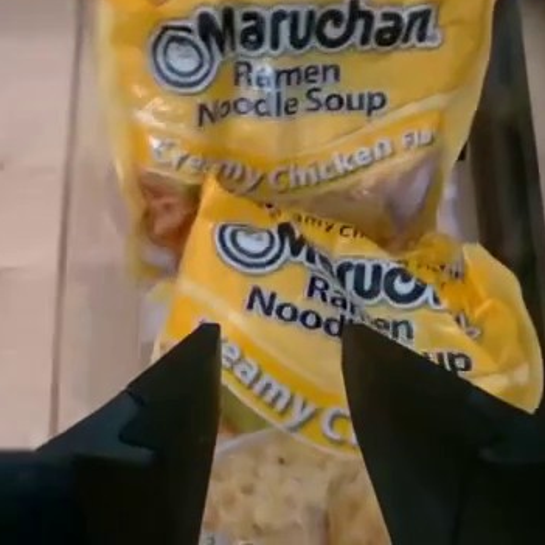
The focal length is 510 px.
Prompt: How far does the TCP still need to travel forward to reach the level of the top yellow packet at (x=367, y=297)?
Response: 46mm

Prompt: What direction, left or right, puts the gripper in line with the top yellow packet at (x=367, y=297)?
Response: Right

